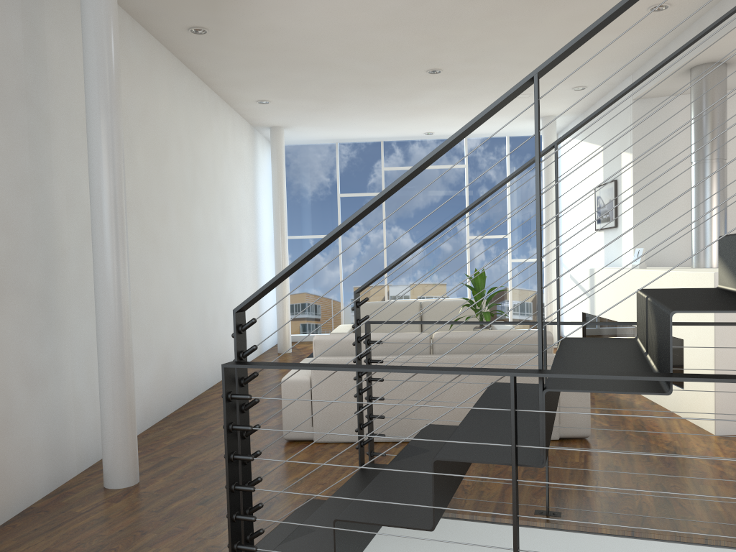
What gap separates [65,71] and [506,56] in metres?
2.99

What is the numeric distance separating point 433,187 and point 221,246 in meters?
3.20

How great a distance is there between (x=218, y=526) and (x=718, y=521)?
1.78 meters

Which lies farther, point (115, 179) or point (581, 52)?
point (581, 52)

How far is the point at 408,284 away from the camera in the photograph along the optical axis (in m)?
7.78

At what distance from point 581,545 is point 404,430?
1238mm

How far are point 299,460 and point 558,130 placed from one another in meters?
5.64

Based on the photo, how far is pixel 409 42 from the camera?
425 cm

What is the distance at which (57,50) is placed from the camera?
2.87 metres

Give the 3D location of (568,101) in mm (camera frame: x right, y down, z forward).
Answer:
(1890, -1797, 5996)

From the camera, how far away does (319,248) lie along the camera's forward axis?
1519 millimetres

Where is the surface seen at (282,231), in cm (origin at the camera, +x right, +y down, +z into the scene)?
(-91, -65, 677)

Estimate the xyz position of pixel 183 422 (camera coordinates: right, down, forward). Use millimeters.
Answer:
(-1124, 794, 3884)

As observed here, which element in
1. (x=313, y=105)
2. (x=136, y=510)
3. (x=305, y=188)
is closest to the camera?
(x=136, y=510)

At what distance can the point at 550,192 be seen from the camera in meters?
6.61

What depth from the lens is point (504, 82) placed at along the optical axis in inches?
208

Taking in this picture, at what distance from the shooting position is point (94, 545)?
2.18 meters

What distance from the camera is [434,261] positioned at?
7758 mm

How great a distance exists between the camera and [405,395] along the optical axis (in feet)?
10.9

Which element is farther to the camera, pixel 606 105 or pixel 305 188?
pixel 305 188

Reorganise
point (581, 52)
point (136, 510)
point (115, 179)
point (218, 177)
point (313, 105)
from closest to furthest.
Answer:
1. point (136, 510)
2. point (115, 179)
3. point (581, 52)
4. point (218, 177)
5. point (313, 105)

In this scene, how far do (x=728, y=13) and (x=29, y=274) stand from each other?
2.70 meters

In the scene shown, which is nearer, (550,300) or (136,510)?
(136,510)
